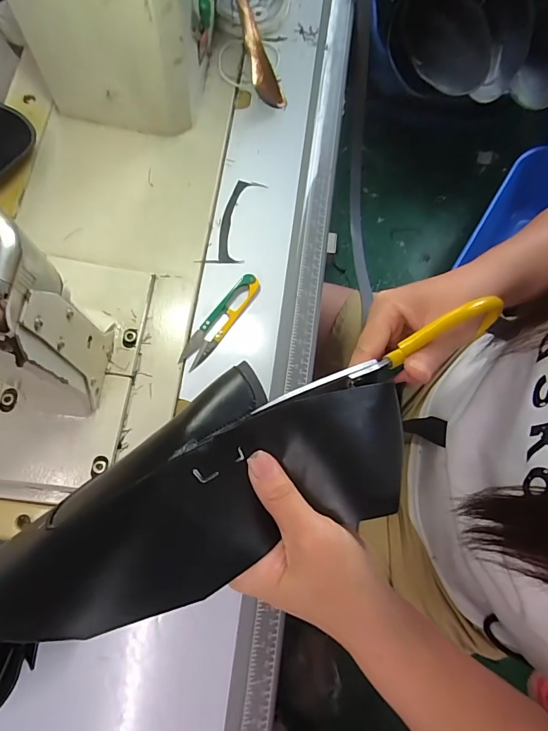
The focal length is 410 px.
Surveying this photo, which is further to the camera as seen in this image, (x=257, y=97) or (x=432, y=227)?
(x=432, y=227)

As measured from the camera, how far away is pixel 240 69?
18.09 inches

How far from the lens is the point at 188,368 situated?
0.374 meters

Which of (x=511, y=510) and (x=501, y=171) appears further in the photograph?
(x=501, y=171)

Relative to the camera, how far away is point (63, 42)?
0.340m

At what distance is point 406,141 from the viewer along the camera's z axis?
124.6 centimetres

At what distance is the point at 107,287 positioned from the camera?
0.375m

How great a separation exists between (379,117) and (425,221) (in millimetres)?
326

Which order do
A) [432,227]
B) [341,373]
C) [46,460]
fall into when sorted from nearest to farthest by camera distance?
[341,373] → [46,460] → [432,227]

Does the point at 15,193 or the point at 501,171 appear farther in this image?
the point at 501,171

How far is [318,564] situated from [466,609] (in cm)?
28.7

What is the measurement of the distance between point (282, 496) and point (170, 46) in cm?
36.5

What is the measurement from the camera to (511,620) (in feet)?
1.087

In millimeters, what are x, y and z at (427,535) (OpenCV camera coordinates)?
(150, 167, 407)

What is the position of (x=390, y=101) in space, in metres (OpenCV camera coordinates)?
(0.317, -0.720, 1.130)

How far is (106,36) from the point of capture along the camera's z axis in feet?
1.084

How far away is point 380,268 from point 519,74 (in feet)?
1.834

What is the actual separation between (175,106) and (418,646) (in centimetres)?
47.3

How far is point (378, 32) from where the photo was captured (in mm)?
954

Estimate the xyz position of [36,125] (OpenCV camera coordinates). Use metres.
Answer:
(-0.230, -0.232, 0.402)

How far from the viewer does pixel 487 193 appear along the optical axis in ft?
4.165

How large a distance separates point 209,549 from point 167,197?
1.137 ft

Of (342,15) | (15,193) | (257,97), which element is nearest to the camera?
(15,193)
